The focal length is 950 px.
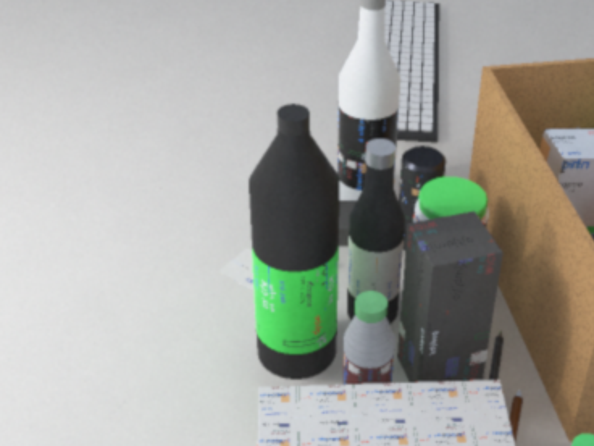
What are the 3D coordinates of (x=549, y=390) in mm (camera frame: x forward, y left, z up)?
(995, -268, -177)

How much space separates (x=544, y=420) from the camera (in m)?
0.98

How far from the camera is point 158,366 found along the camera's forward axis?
3.430 feet

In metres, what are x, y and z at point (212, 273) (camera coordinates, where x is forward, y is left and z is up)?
(1.158, 0.102, -0.061)

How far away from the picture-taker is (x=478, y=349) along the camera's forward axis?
97.1 centimetres

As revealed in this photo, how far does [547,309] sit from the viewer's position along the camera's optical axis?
97.4 centimetres

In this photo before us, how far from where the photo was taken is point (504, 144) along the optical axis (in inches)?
41.62

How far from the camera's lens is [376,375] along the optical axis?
0.92 m

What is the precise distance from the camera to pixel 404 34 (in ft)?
5.22

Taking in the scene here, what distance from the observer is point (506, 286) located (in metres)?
1.10

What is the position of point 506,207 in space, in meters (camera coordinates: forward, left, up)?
(1.075, -0.240, 0.017)

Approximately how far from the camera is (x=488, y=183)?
1131 millimetres
